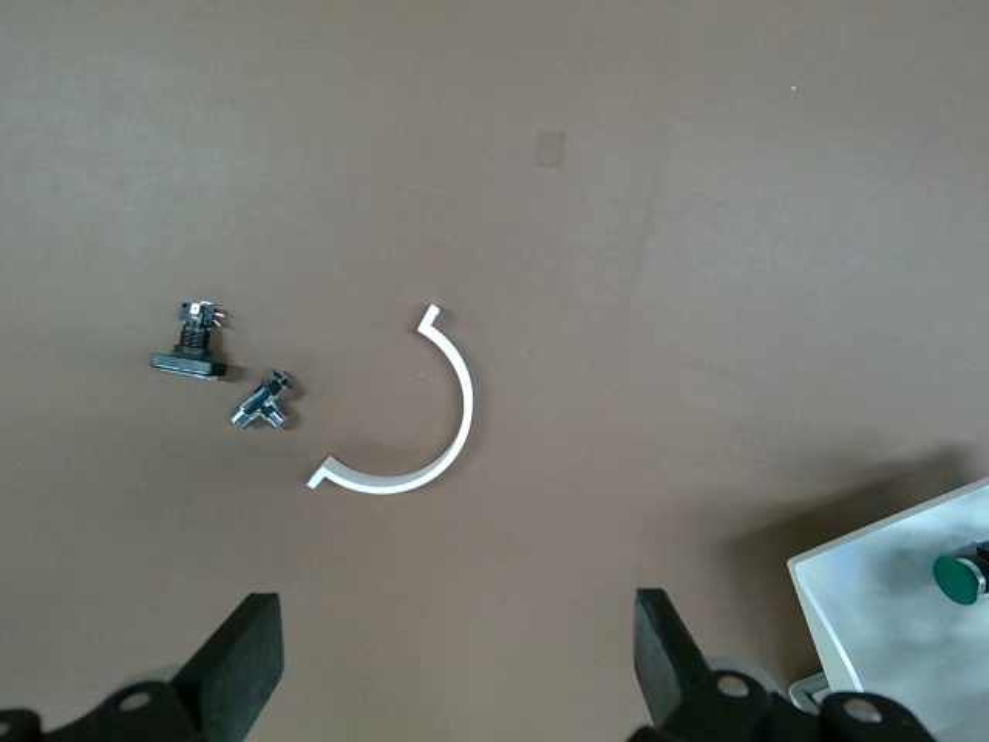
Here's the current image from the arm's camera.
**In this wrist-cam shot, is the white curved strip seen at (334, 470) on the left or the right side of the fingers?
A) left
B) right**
A)

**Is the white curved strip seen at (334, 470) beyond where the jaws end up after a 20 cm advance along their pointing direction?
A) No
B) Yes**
B)

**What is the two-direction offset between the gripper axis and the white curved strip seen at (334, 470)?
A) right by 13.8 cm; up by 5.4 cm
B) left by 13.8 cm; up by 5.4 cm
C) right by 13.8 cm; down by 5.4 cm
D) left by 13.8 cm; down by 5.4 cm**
D)

